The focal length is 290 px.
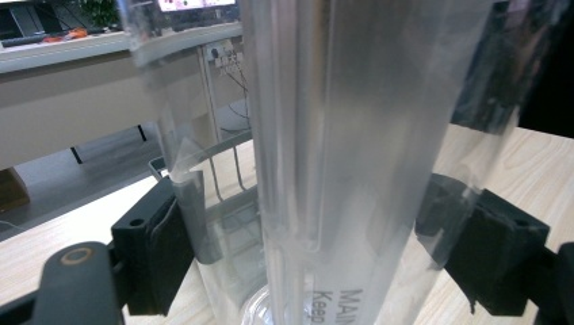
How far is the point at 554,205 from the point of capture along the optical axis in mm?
306

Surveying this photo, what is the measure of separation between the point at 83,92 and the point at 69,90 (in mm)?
49

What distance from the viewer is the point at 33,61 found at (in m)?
1.111

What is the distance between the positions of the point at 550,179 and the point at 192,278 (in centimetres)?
41.0

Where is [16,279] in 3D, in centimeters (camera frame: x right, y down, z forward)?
(-26.1, 11.3, 28.2)

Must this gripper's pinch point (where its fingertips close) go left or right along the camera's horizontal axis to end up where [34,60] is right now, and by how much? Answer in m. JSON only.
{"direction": "left", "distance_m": 0.973}

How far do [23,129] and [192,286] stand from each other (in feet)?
4.583

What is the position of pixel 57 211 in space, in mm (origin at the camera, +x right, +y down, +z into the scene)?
(-1154, 247, 1463)

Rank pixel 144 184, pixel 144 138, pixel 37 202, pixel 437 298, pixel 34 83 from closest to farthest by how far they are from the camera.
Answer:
pixel 437 298 → pixel 144 184 → pixel 34 83 → pixel 37 202 → pixel 144 138

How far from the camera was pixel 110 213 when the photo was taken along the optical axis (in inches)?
14.15

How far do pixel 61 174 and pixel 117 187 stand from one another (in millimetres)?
478

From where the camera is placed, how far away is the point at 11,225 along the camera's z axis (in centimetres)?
138.4

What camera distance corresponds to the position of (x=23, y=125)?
3.921 ft

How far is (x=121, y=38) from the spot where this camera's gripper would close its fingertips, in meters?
1.474

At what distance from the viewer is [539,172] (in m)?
0.354

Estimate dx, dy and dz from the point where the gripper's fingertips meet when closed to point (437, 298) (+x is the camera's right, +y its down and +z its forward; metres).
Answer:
(0.110, 0.100, 0.118)

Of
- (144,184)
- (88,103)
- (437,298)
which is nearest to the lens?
(437,298)

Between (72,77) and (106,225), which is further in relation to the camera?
(72,77)

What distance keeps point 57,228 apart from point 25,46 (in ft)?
4.145

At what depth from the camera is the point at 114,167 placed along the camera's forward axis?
1.802m

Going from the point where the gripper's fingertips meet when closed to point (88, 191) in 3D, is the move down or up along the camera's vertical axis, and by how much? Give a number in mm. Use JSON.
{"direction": "down", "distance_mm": 150}

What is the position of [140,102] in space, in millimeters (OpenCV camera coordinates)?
(-722, -297, 1435)

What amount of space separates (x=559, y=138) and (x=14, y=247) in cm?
70.1

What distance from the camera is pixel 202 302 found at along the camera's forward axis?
24.5 centimetres

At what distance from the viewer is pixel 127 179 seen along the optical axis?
5.485 ft

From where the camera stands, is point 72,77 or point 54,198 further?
point 54,198

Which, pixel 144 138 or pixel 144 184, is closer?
pixel 144 184
